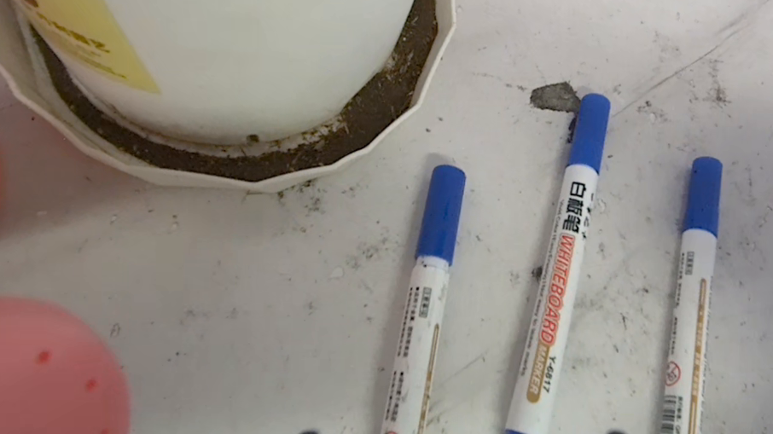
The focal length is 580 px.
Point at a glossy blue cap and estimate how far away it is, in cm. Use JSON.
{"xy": [441, 220], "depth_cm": 21.0}
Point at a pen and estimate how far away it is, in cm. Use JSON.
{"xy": [560, 273], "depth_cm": 21.3}
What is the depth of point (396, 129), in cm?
23.0
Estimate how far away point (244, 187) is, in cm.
18.5
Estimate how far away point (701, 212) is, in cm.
24.5
